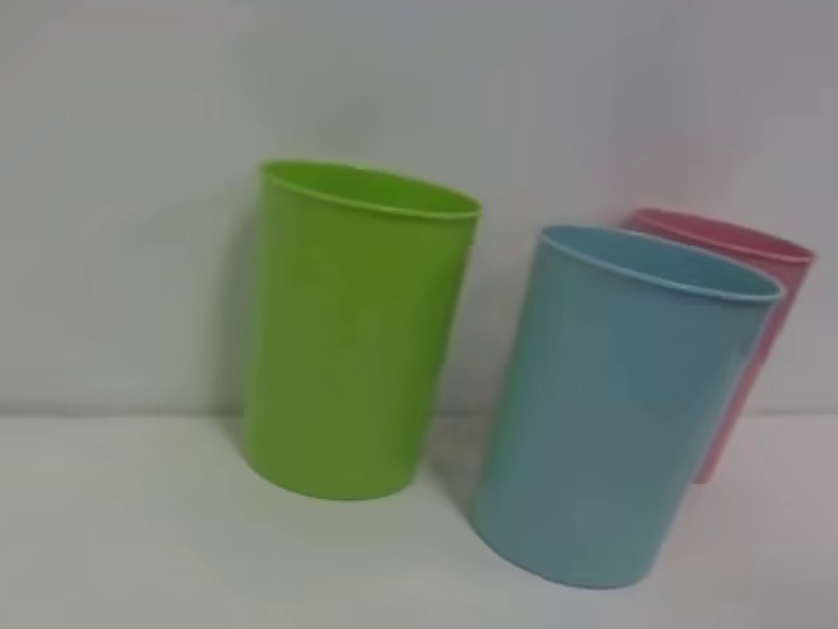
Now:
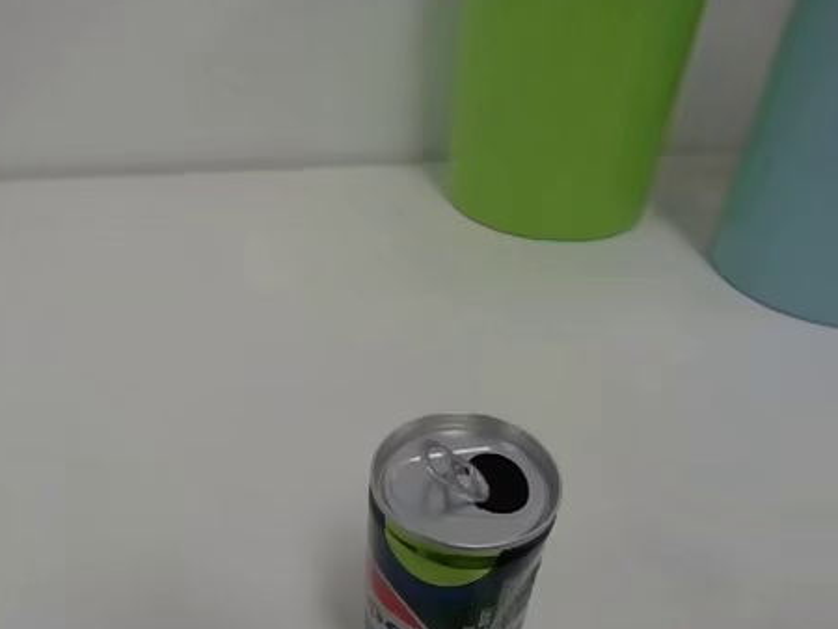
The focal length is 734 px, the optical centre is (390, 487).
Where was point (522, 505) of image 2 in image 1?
out of view
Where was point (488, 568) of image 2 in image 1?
out of view
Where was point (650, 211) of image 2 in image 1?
[421, 470]
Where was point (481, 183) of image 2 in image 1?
[269, 446]
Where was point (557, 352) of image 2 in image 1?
[333, 616]
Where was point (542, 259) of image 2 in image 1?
[324, 518]
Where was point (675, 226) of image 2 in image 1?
[442, 484]
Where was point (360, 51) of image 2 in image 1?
[161, 322]
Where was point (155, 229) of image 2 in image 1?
out of view
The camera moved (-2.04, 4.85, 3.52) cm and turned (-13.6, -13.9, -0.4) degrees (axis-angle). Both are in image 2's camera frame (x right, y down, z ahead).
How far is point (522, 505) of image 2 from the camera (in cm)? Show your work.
In image 1: out of view, so can't triangulate
Depth by eye ≈ 19.7 cm
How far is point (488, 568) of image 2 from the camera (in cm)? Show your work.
In image 1: out of view, so can't triangulate
Depth by eye ≈ 18.9 cm
